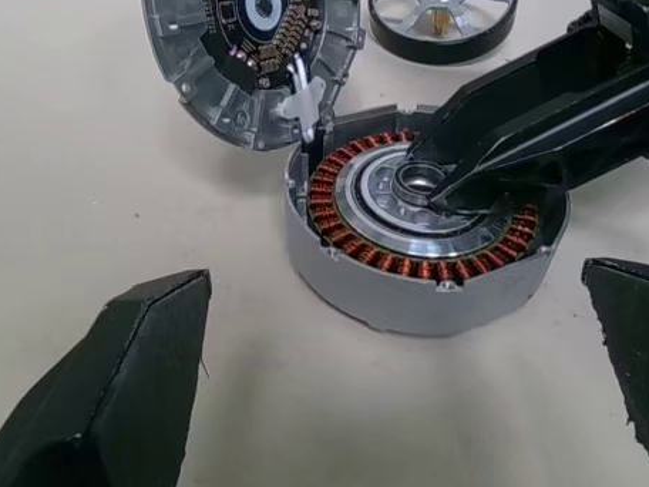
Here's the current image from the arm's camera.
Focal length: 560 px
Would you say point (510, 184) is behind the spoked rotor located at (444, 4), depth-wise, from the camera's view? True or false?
false
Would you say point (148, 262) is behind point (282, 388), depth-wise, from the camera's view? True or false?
true
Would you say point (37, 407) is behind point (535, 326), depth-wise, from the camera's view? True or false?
false
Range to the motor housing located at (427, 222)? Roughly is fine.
around 164 millimeters
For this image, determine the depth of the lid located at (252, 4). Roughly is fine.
around 159 millimeters
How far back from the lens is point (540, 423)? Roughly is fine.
around 154 millimeters
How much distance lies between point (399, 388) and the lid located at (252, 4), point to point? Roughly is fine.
around 116 millimeters
